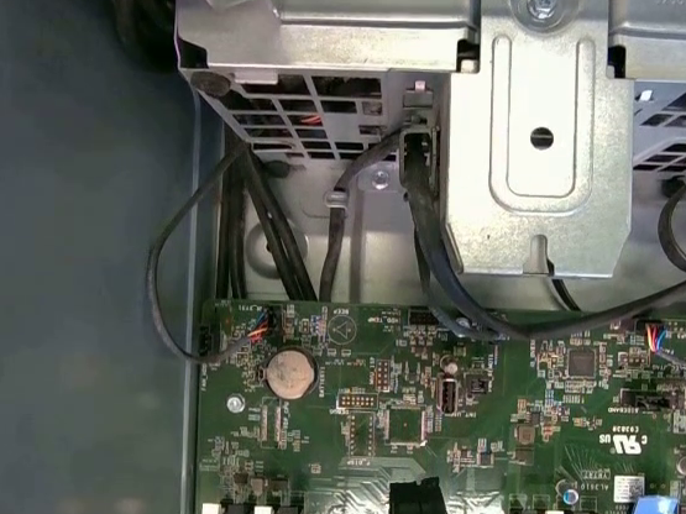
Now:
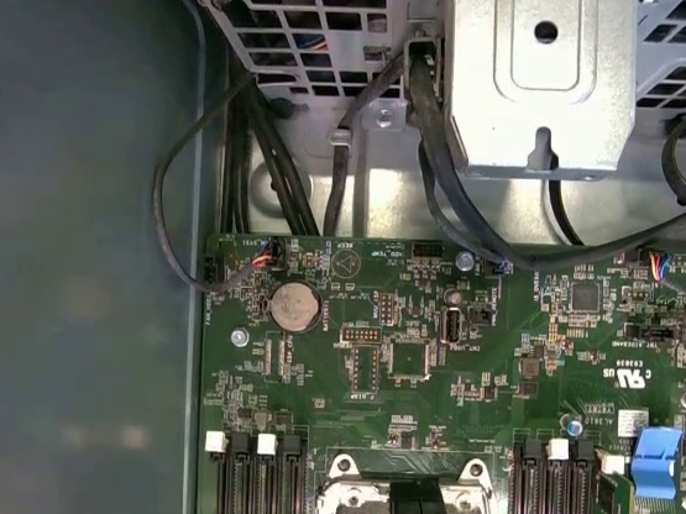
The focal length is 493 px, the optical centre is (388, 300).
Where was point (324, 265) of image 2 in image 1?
[320, 330]
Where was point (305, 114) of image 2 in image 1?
[302, 172]
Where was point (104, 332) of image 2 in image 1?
[98, 428]
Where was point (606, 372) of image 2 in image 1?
[602, 438]
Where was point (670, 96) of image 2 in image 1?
[667, 163]
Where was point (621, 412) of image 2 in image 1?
[617, 477]
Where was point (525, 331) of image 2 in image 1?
[522, 397]
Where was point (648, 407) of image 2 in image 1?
[644, 472]
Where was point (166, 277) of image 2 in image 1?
[161, 353]
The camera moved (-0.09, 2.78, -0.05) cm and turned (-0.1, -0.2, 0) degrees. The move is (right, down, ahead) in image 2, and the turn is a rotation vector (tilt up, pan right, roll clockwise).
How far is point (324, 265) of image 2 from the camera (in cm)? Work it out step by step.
Match in image 1: (320, 330)
Lens distortion: small
Corrected for the turn = (320, 330) rotated by (0.1, 0.2, 0) degrees = (322, 329)
Parallax in y = 329 - 265 = 64 px
Pixels from centre = 329 - 300 = 29 px
Depth = (focal length * move down - pixels from centre * move ahead) / parallax = (493 * 2.78 - 29 * (-0.05)) / 64 = (1370.54 - (-1.45)) / 64 = 1371.99 / 64 = 21.4 cm
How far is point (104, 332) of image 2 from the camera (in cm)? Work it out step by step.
Match in image 1: (98, 428)
Lens distortion: small
Corrected for the turn = (98, 428) rotated by (0.1, 0.2, 0) degrees = (100, 427)
Parallax in y = 427 - 332 = 95 px
Pixels from centre = 427 - 300 = 127 px
Depth = (focal length * move down - pixels from centre * move ahead) / parallax = (493 * 2.78 - 127 * (-0.05)) / 95 = (1370.54 - (-6.35)) / 95 = 1376.89 / 95 = 14.5 cm
